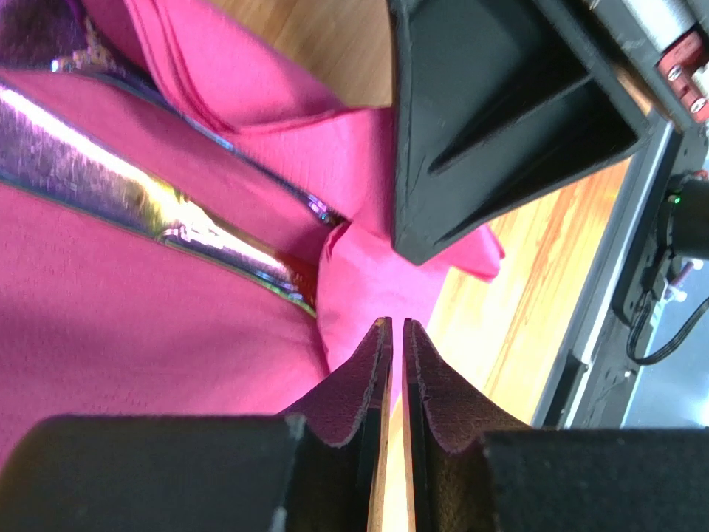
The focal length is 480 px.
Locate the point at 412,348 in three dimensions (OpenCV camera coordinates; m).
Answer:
(0.014, 0.020, 0.114)

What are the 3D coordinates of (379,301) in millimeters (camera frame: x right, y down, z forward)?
(10, 13, 179)

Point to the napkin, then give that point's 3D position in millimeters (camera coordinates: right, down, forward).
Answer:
[87,321], at (-64, 14, 121)

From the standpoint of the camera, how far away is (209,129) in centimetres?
12.2

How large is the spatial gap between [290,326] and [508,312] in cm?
13.9

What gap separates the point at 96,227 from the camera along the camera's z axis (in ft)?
0.391

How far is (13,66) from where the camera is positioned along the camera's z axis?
4.14 inches

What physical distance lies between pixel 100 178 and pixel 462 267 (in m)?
0.107

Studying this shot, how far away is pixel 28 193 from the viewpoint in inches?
4.34

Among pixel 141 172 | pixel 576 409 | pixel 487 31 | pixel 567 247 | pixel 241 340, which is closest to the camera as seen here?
pixel 487 31

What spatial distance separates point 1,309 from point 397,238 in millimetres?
98

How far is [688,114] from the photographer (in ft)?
0.305

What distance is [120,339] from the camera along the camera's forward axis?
12.7 cm

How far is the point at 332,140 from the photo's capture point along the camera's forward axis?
0.130 meters

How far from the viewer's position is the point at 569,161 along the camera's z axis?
119 millimetres

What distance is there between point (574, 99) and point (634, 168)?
268 millimetres

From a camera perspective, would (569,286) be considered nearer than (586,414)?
Yes

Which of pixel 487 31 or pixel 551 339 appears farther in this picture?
pixel 551 339
